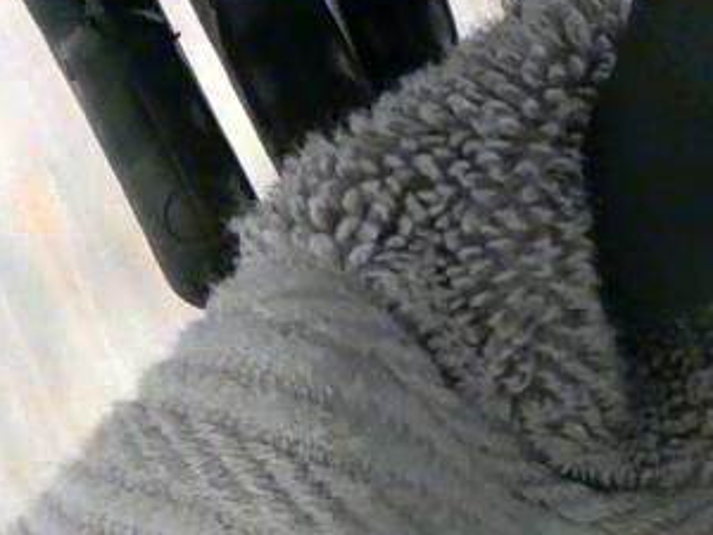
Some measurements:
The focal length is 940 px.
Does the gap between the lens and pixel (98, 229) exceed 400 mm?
Yes.
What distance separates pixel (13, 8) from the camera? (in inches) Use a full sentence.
Seen from the camera, pixel (13, 8) lies at a depth of 22.9 in.
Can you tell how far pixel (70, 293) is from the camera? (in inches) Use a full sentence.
Pixel (70, 293) appears at a camera distance of 22.1 in.
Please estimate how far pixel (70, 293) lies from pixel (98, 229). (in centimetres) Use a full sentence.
The straight-line distance between pixel (70, 293) and pixel (98, 229) is 4.0 cm.
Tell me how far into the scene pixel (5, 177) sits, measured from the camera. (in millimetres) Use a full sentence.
Relative to the camera, pixel (5, 177) sits at a depth of 568 mm.
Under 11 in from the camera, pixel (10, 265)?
No.
